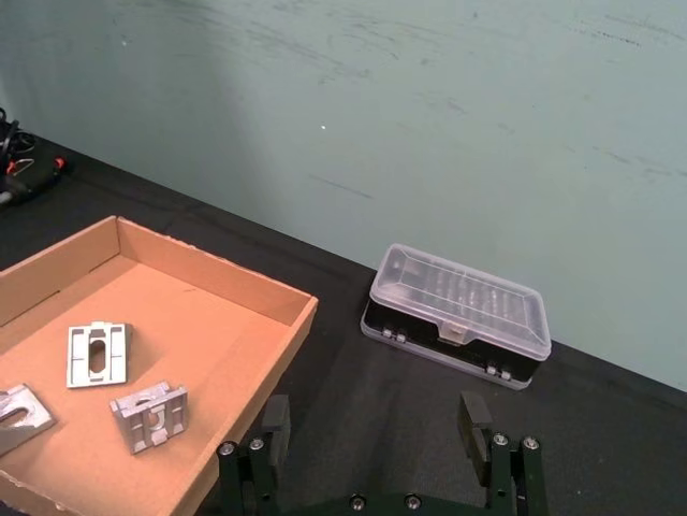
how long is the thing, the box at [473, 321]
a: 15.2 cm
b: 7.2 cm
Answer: a: 15.2 cm
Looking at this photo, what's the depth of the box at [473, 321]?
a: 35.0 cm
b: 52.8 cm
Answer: a: 35.0 cm
